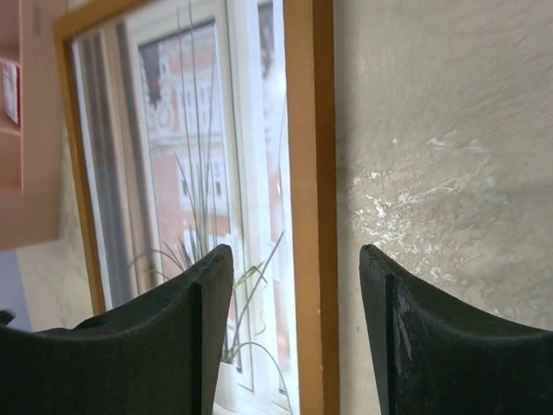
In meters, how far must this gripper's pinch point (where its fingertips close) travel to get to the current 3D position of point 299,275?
0.086

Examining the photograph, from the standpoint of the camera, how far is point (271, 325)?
265mm

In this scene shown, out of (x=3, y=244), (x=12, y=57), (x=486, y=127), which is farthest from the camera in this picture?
(x=3, y=244)

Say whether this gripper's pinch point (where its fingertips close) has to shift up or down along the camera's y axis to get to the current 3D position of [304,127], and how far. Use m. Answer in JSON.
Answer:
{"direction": "up", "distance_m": 0.062}

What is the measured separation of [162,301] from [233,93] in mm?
193

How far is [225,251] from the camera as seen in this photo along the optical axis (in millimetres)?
137

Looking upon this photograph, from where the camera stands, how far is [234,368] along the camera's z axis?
11.93 inches

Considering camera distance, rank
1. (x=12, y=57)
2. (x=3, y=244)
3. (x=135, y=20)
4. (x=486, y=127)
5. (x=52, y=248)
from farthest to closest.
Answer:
(x=52, y=248) > (x=3, y=244) > (x=12, y=57) > (x=135, y=20) > (x=486, y=127)

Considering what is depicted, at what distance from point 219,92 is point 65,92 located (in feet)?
0.799

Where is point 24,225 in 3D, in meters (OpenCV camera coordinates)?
(-0.331, 0.023, 0.511)

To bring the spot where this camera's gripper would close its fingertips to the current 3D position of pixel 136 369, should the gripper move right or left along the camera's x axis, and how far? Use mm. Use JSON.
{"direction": "left", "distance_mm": 31}

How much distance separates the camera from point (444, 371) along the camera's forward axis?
0.201 feet

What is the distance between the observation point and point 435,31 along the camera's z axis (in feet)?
0.566

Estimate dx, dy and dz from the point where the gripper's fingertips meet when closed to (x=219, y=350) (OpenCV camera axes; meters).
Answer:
(-0.027, 0.030, -0.023)

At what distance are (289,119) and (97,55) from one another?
25.8 centimetres

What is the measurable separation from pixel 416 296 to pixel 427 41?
5.44 inches

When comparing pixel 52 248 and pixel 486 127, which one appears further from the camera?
pixel 52 248

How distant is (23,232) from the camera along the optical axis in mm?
514

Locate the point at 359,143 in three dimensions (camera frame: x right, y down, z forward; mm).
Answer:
(47, -36, 208)

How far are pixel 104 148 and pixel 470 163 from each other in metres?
0.345

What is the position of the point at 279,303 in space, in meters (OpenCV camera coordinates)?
(0.002, 0.066, 0.256)

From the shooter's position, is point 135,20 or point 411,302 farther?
point 135,20

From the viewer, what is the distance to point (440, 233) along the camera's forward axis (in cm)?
18.5

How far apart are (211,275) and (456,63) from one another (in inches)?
5.73

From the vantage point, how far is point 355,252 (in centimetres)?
22.1

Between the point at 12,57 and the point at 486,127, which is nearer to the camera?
the point at 486,127

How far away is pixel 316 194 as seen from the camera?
0.692 feet
